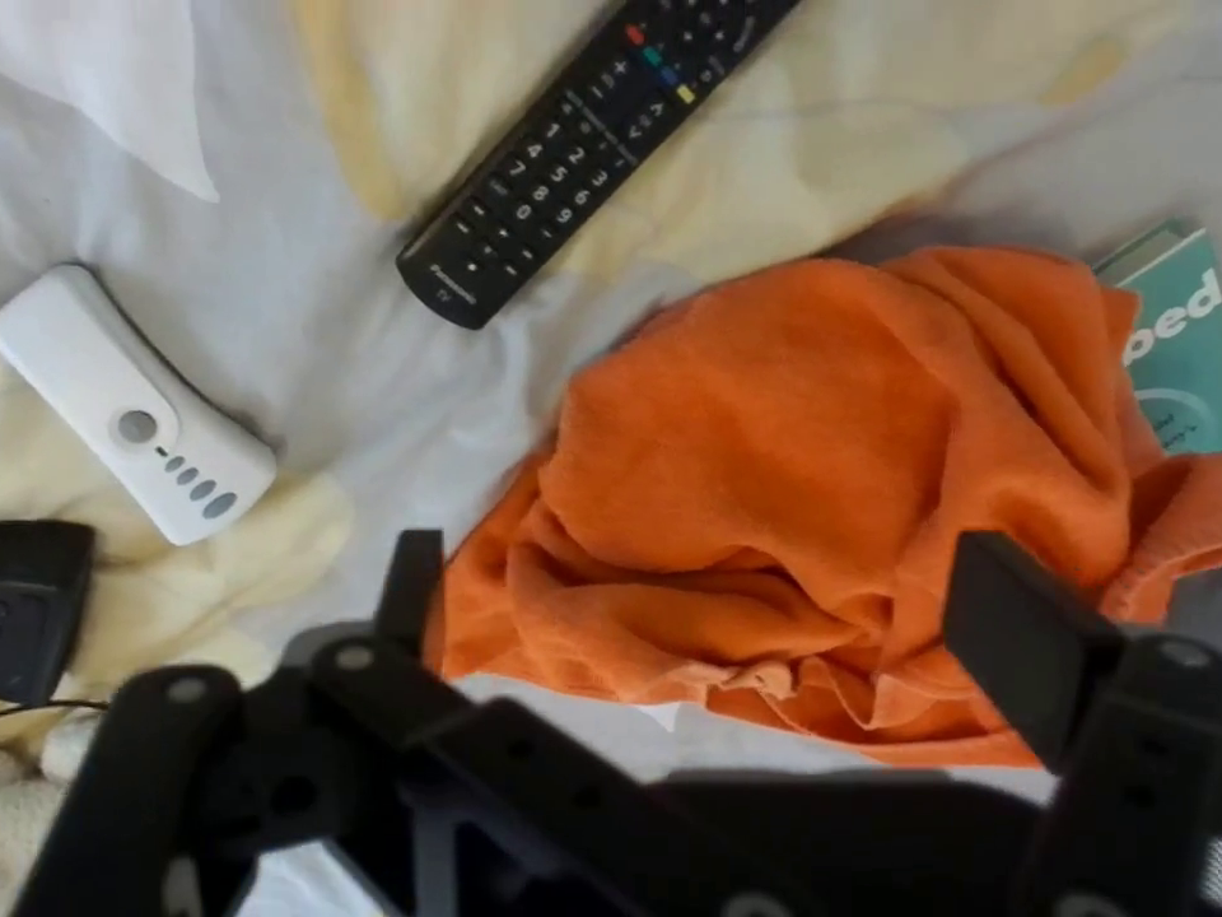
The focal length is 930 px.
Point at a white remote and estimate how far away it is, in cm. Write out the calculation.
Pixel: (131, 401)
Edge pixels: (31, 284), (239, 516)
Size in pixels = sqrt((239 - 31)^2 + (516 - 284)^2) = 312 px
True size ≈ 13.1 cm
Depth = focal length * true size / size in pixels = 930 * 13.1 / 312 = 39.0 cm
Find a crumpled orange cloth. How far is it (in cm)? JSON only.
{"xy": [759, 432], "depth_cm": 41.1}
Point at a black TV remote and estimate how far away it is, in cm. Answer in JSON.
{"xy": [581, 166], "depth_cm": 38.7}
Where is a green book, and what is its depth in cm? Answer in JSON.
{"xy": [1198, 358], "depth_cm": 50.0}
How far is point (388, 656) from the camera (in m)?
0.116
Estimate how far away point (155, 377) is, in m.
0.401
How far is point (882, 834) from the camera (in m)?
0.088
